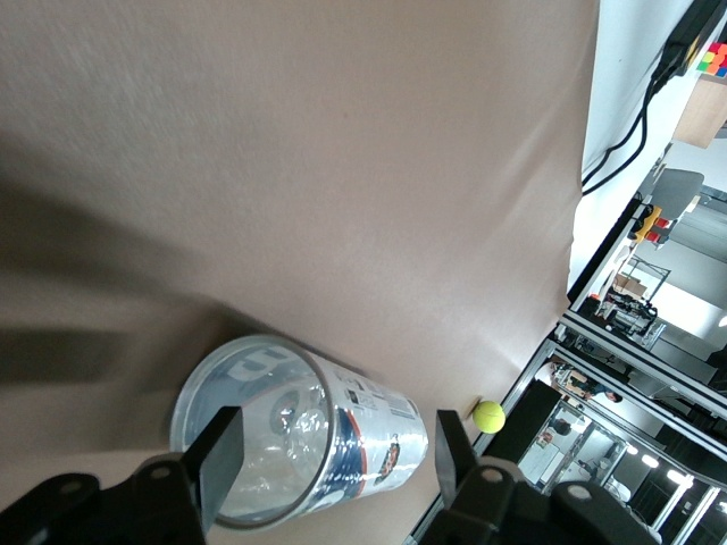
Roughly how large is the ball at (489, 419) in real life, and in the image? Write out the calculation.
Real size ≈ 6.6 cm
Endpoints: (489, 401), (489, 433)
Size in pixels = 433 − 401 = 32 px
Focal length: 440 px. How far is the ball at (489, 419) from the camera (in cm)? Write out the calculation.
Distance = focal length × real size ÷ size in pixels = 440 × 6.6 ÷ 32 = 90.8 cm
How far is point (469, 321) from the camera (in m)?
0.53
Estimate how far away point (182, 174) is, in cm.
13.9
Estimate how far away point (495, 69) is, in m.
0.26
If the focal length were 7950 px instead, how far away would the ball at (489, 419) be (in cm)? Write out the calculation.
Distance = focal length × real size ÷ size in pixels = 7950 × 6.6 ÷ 32 = 1639.7 cm
